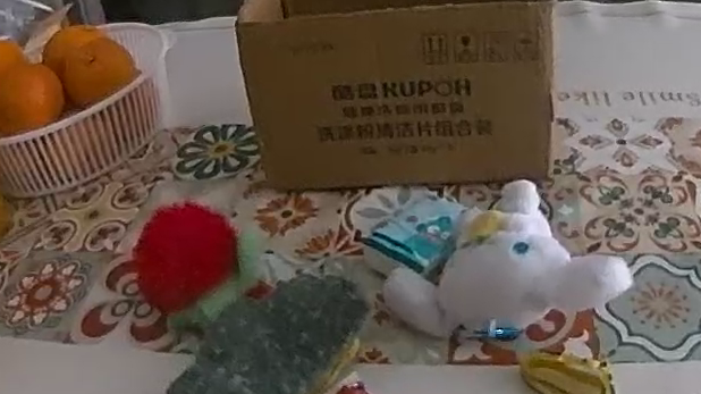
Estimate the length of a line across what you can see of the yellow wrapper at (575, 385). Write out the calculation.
True size ~ 5.6 cm
Edges: (520, 376), (614, 393)
Size in the image = sqrt((614 - 520)**2 + (393 - 376)**2) = 96 px
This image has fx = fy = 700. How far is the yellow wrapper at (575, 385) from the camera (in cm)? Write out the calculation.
Depth = focal length * true size / size in the image = 700 * 5.6 / 96 = 40.8 cm
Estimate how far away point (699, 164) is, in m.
0.580
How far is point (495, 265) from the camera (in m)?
0.407
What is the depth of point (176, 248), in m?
0.434
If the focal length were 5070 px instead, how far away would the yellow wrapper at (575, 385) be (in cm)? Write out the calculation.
Depth = focal length * true size / size in the image = 5070 * 5.6 / 96 = 295.8 cm
